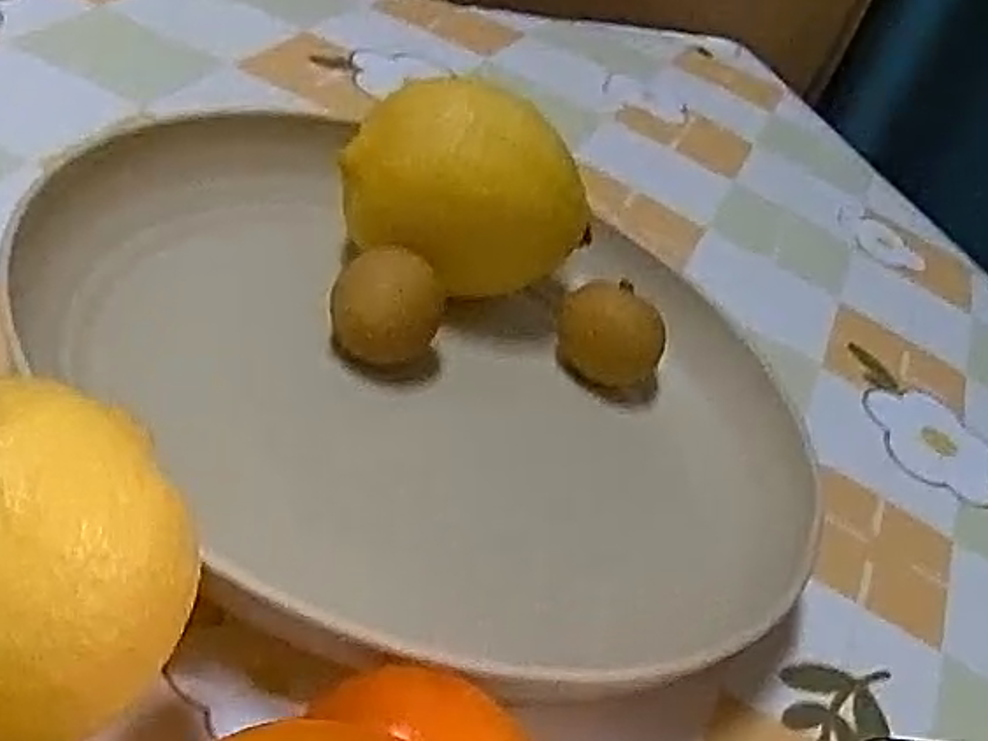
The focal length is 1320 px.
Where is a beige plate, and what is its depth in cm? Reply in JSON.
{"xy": [523, 529], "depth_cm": 28.8}
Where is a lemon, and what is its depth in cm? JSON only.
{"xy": [6, 553], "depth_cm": 17.8}
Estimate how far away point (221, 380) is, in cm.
29.2
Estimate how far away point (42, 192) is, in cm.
28.8
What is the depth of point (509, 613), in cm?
26.6
